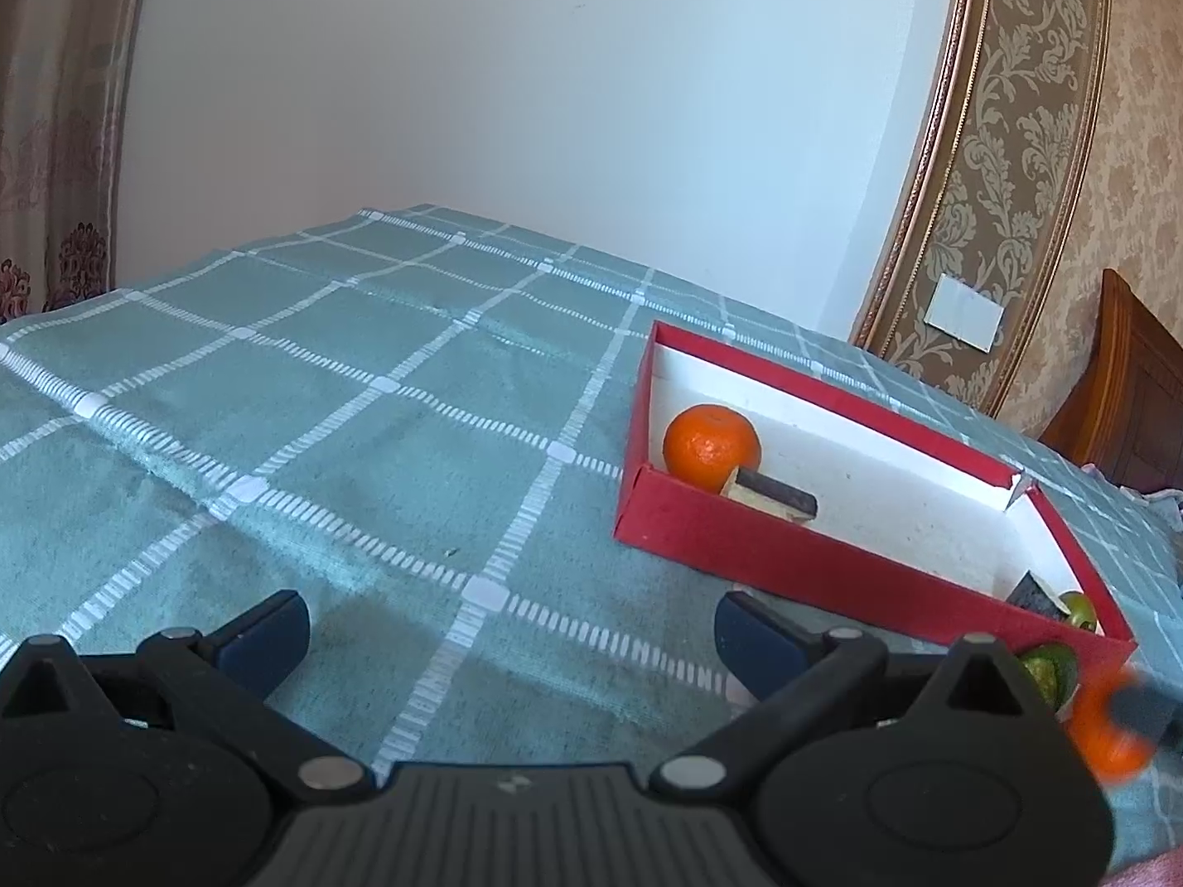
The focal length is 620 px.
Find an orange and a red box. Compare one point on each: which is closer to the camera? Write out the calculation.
Orange: pixel (706, 439), depth ≈ 24.8 cm
Red box: pixel (927, 498), depth ≈ 33.4 cm
Depths: 24.8 < 33.4
Answer: orange
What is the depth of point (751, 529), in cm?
20.8
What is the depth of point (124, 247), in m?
0.861
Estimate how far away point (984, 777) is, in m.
0.047
